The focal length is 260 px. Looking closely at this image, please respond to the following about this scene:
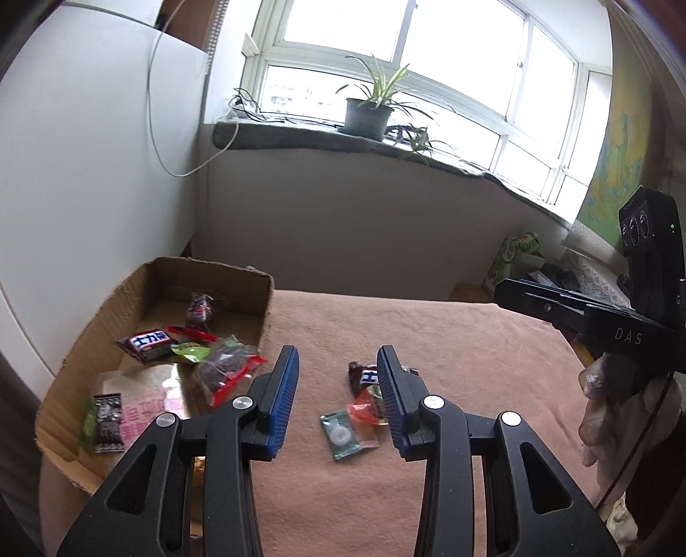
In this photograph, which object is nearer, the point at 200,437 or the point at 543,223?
the point at 200,437

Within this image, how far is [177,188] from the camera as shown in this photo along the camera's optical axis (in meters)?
0.500

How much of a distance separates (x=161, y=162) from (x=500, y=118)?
6.162 ft

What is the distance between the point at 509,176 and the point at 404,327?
1891mm

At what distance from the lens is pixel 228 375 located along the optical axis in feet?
0.580

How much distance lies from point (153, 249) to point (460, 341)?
0.580 meters

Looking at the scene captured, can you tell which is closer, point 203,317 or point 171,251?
point 203,317

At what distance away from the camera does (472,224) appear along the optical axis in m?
0.843

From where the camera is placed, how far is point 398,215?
2.559 ft

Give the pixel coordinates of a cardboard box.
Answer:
[266,300]

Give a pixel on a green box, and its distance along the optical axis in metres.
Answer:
(512, 256), 0.874 metres

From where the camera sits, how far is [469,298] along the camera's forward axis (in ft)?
3.180

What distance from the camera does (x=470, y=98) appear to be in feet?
3.920

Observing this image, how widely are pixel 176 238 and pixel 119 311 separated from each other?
0.411m

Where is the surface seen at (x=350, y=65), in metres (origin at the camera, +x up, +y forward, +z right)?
(1.158, 1.032, 0.067)

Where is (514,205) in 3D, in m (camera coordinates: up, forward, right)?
(0.307, 0.814, 0.674)

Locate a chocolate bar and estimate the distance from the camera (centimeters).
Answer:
(148, 345), 18.5 centimeters

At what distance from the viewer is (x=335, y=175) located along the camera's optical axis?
0.678 m

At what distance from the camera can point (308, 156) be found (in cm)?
63.8

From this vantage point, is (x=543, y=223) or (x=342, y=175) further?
(x=543, y=223)

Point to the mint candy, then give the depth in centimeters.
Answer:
[340,434], 21.0 centimeters
